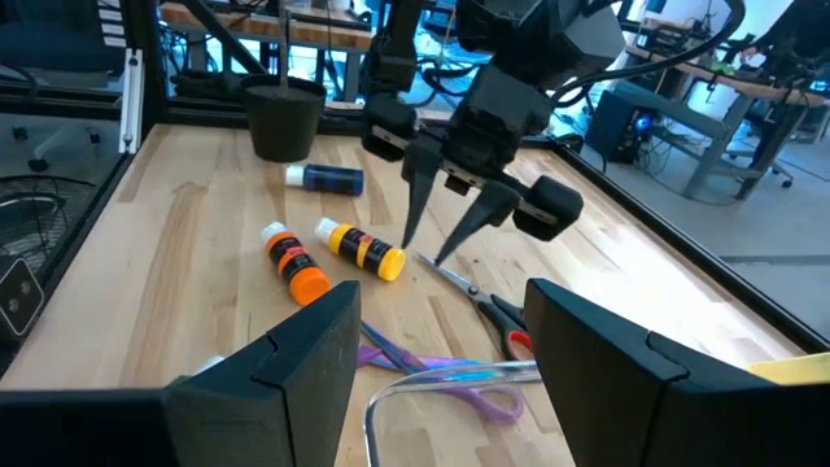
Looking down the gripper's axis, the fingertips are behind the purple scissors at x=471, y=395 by 0.168 meters.
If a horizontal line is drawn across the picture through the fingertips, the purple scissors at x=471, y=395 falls below it.
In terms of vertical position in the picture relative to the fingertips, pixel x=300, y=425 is further down.
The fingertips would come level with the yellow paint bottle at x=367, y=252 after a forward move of 0.295 meters.
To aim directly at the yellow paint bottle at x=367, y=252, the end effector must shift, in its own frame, down.
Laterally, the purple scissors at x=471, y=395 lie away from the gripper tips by 0.033 meters to the right.
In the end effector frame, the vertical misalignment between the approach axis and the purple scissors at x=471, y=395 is 0.179 meters down.
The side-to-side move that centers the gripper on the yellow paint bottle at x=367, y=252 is 0.058 meters to the left.
